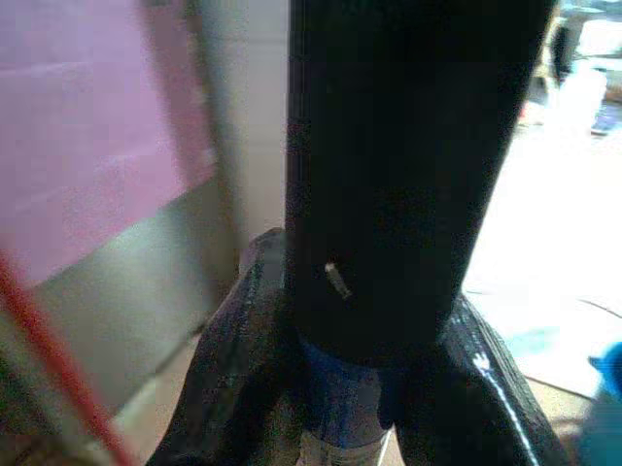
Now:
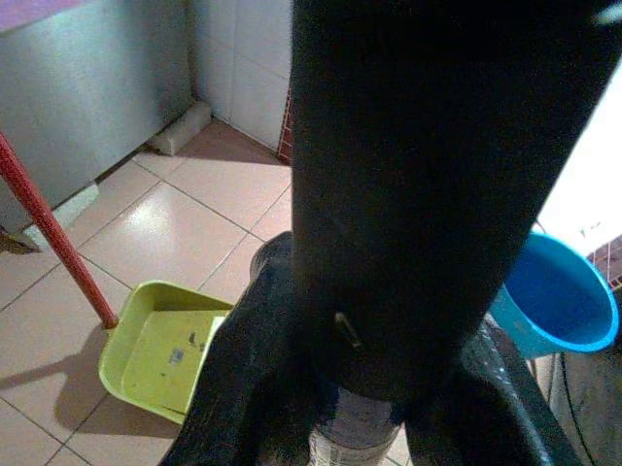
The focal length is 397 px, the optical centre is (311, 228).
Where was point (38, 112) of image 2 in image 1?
[104, 318]
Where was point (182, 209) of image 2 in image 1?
hidden
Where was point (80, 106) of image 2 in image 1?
[139, 303]
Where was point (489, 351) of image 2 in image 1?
on the gripper
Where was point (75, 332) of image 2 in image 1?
out of view
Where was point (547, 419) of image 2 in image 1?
on the gripper
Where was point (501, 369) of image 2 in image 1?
on the gripper
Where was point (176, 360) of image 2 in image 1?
out of view
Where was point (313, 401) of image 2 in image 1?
on the gripper
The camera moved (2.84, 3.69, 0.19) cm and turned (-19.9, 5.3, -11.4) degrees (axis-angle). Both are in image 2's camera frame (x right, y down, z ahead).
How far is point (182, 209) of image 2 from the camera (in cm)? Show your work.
In image 1: hidden, so can't triangulate
Depth: about 103.9 cm
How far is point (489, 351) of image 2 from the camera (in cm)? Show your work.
In image 1: it moves with the camera, so can't triangulate
Depth: about 6.4 cm
